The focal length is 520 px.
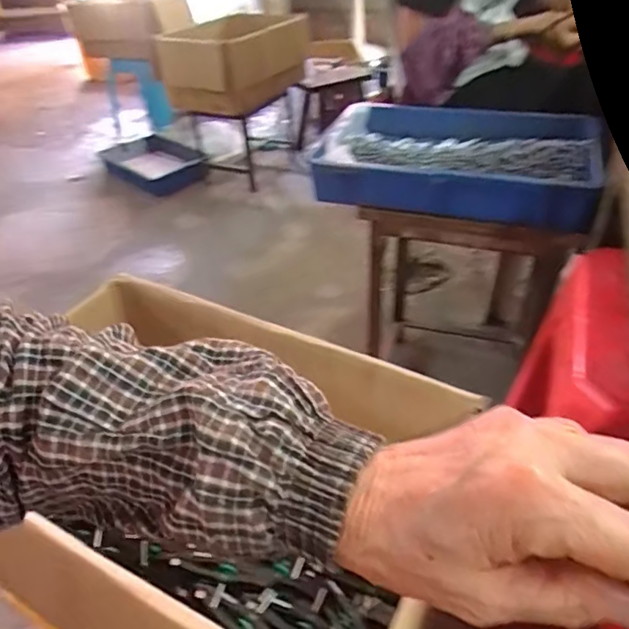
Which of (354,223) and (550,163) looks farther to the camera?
(354,223)

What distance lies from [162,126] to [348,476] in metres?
2.73

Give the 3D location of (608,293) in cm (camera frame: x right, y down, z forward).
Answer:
(31.9, -2.3, 56.1)

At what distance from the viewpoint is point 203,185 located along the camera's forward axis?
6.952ft

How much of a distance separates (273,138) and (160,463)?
2.26 metres

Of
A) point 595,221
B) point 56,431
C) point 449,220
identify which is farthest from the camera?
point 449,220

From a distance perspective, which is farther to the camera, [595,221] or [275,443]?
[595,221]

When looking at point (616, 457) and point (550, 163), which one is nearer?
point (616, 457)

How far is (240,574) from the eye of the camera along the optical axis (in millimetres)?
514

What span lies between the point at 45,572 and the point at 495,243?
2.338 ft

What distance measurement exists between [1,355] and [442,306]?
4.159 feet

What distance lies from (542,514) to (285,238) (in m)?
1.59

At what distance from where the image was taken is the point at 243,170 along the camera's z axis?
2.05m

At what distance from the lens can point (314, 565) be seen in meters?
0.52

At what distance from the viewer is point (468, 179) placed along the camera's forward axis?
0.75m

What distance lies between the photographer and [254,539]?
0.639ft

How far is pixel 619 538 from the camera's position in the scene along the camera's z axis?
156 millimetres

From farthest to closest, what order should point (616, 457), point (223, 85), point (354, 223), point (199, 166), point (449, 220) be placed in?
1. point (199, 166)
2. point (223, 85)
3. point (354, 223)
4. point (449, 220)
5. point (616, 457)

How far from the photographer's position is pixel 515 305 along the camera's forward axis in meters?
1.29

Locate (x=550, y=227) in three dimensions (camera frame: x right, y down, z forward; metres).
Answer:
(0.347, -0.127, 0.757)

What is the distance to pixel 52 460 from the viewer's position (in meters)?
0.21

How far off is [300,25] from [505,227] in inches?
61.90

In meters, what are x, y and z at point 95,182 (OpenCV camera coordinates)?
(-1.025, -0.620, 2.418)
